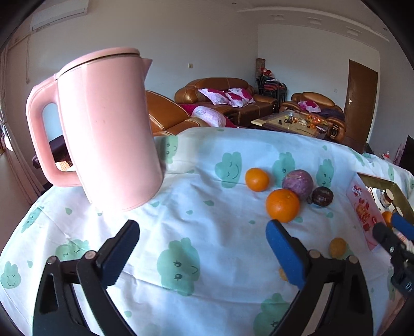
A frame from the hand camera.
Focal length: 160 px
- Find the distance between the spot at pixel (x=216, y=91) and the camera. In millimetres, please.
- The depth is 2183 millimetres.
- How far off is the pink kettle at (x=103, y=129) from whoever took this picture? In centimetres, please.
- Around 14.6 centimetres.
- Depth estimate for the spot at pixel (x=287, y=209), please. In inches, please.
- It's 6.7 inches away.
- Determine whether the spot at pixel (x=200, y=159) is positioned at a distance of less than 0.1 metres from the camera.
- no
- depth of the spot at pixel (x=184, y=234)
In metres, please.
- Its depth is about 0.173 metres.
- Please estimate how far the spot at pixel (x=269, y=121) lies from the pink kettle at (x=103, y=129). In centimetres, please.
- Around 175.6 centimetres, point to point.
